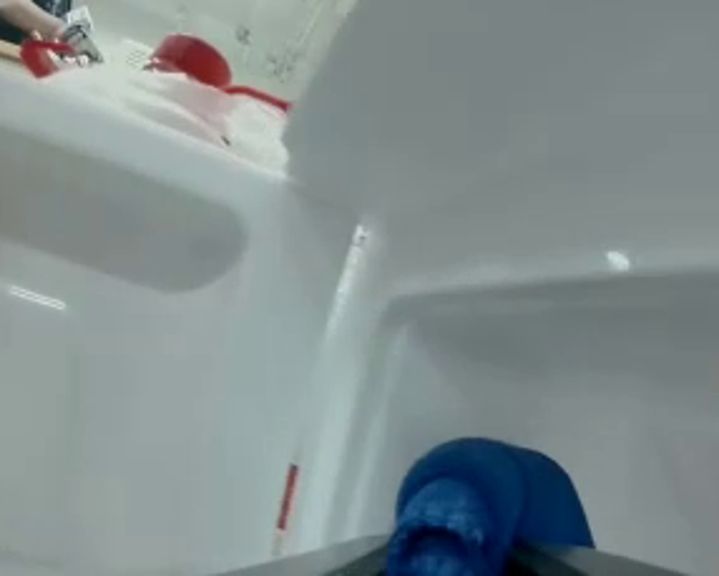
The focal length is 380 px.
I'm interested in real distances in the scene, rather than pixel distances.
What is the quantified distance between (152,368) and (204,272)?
40 mm

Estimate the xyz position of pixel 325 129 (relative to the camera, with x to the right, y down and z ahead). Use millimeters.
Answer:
(-10, -40, 97)

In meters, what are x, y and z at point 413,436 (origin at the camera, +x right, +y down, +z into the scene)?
(0.016, 0.047, 0.115)

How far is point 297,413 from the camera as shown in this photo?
12.5cm

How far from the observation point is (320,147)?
105 millimetres

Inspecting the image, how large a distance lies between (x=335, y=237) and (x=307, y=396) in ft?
0.179

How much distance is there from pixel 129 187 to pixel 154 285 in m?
0.038

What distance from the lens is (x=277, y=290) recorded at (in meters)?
0.129

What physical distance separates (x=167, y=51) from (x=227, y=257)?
227mm

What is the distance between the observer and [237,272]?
0.134 metres

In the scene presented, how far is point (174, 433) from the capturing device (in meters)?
0.130

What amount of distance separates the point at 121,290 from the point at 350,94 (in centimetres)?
11.6

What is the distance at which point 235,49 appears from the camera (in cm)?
407.2

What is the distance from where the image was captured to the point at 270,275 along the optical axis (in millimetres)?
129

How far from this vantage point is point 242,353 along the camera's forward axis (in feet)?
0.410

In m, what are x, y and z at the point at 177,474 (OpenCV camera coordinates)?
(-0.068, 0.063, 0.126)

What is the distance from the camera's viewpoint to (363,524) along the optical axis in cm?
10.4
